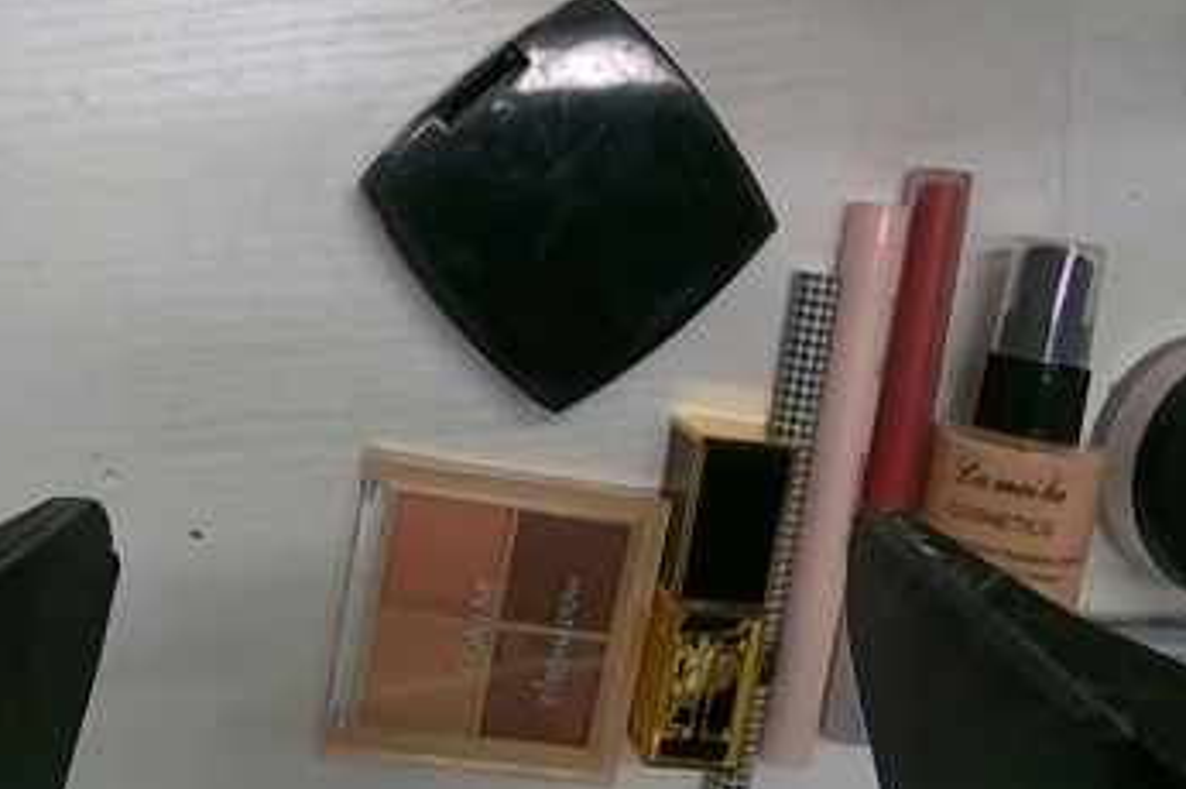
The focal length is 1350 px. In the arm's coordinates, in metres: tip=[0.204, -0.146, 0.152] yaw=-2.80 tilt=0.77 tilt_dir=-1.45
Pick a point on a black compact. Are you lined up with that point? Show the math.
Black compact: pixel (570, 197)
Spot straight below the gripper: (362, 373)
Gap right in the image: about 0.040 m
Gap up in the image: about 0.037 m
Image right, in the arm's axes = (cos(yaw), sin(yaw)) = (cos(-2.80), sin(-2.80)) = (-0.942, -0.335)
Image up, in the arm's axes = (-sin(yaw), cos(yaw)) = (0.335, -0.942)
Move = gap right * image right + gap up * image up = 0.040 * (-0.942, -0.335) + 0.037 * (0.335, -0.942) = (-0.025, -0.048) m
Goal = tip + move = (0.204, -0.146) + (-0.025, -0.048) = (0.179, -0.194) m
Length of the move = sqrt((-0.025)^2 + (-0.048)^2) = 0.054 m
Lined up (within 0.02 m)? 0.054 >= 0.02, so no
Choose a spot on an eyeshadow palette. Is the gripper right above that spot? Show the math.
Eyeshadow palette: pixel (495, 615)
Spot straight below the gripper: (362, 373)
Gap right in the image: about 0.028 m
Gap up in the image: about -0.053 m
Image right, in the arm's axes = (cos(yaw), sin(yaw)) = (cos(-2.80), sin(-2.80)) = (-0.942, -0.335)
Image up, in the arm's axes = (-sin(yaw), cos(yaw)) = (0.335, -0.942)
Move = gap right * image right + gap up * image up = 0.028 * (-0.942, -0.335) + (-0.053) * (0.335, -0.942) = (-0.044, 0.041) m
Goal = tip + move = (0.204, -0.146) + (-0.044, 0.041) = (0.160, -0.105) m
Length of the move = sqrt((-0.044)^2 + 0.041^2) = 0.060 m
Lined up (within 0.02 m)? 0.060 >= 0.02, so no
